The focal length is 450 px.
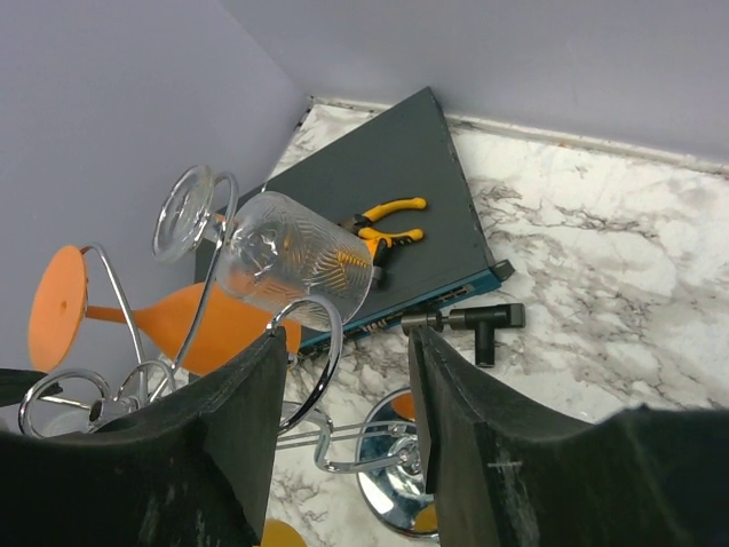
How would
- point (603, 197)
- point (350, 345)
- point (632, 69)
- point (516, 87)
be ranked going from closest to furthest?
point (632, 69) < point (603, 197) < point (516, 87) < point (350, 345)

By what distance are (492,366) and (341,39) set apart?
0.467 metres

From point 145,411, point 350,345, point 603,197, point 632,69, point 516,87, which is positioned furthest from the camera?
point 350,345

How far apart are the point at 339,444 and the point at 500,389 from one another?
46.3cm

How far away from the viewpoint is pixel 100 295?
70.1 centimetres

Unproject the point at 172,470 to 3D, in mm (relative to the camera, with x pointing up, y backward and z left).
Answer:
(-28, -63, 27)

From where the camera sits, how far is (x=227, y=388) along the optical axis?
0.306ft

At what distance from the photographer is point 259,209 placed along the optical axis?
0.236m

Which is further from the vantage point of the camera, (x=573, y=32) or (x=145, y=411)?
(x=573, y=32)

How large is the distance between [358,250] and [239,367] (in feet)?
0.584

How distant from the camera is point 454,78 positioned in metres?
0.545

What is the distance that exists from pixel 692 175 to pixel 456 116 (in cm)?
29.1

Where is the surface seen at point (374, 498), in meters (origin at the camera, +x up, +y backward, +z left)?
(-0.233, -0.460, -0.011)

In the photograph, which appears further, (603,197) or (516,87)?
(516,87)

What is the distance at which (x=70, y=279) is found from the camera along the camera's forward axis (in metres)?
0.262

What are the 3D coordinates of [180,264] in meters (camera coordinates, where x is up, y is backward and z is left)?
(0.015, -0.779, 0.320)

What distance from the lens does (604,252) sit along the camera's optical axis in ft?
1.439

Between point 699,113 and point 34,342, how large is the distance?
21.32 inches

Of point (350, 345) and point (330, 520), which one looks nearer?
point (330, 520)

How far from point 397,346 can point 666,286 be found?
27.4cm

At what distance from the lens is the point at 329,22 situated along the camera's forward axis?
58.4cm

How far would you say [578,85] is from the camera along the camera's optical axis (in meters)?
0.441

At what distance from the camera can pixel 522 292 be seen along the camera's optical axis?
0.467m
